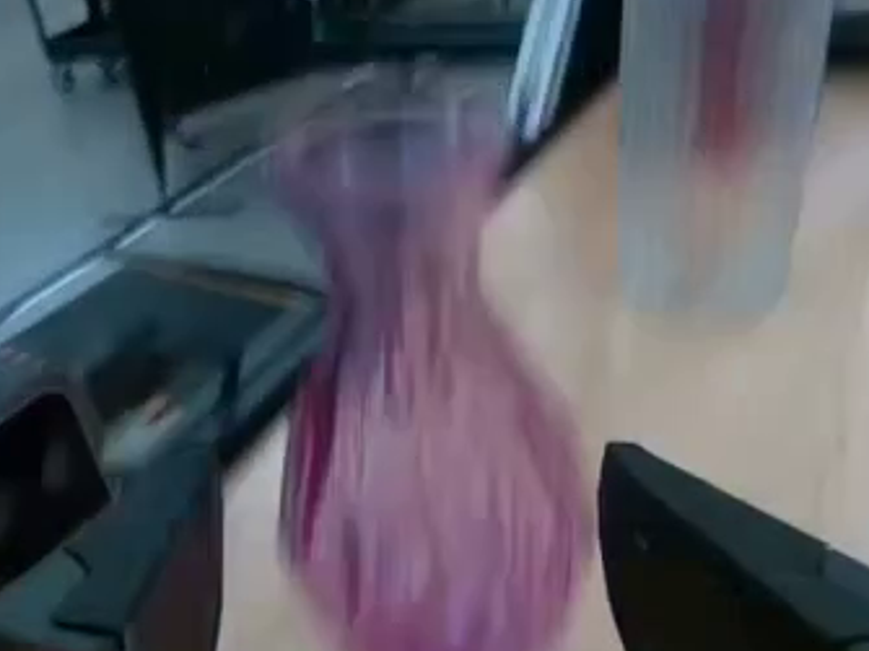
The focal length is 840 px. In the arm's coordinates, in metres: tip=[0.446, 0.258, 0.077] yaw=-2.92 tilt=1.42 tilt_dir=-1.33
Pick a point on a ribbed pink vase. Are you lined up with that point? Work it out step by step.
Ribbed pink vase: pixel (431, 509)
Where the gripper would land, going straight down: below the image
Error right in the image ≈ 0.003 m
Error up in the image ≈ 0.023 m
Image right, in the arm's axes = (cos(yaw), sin(yaw)) = (cos(-2.92), sin(-2.92)) = (-0.976, -0.220)
Image up, in the arm's axes = (-sin(yaw), cos(yaw)) = (0.220, -0.976)
Move = error right × image right + error up × image up = 0.003 × (-0.976, -0.220) + 0.023 × (0.220, -0.976) = (0.002, -0.023) m
New position = tip + move = (0.446, 0.258) + (0.002, -0.023) = (0.448, 0.235) m
Distance to move = √(0.002² + (-0.023)²) = 0.023 m
Lined up (within 0.02 m)? 0.023 ≥ 0.02, so no
